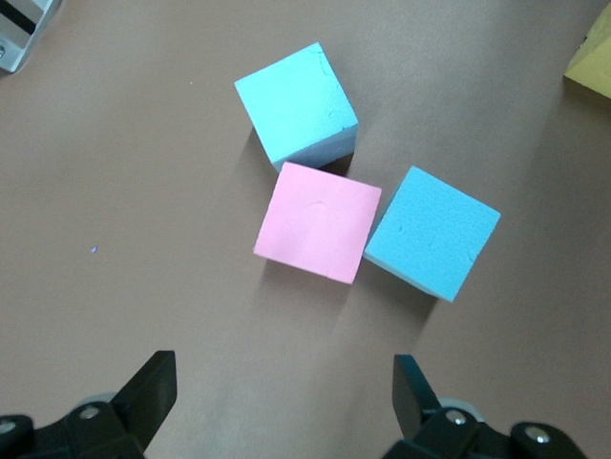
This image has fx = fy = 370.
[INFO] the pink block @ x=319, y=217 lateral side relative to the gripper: right
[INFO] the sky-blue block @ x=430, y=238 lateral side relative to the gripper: right
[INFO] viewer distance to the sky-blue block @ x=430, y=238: 216 mm
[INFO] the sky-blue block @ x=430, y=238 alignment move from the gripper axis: right: 81 mm; up: 55 mm
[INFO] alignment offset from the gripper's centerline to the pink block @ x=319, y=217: right: 17 mm; up: 66 mm
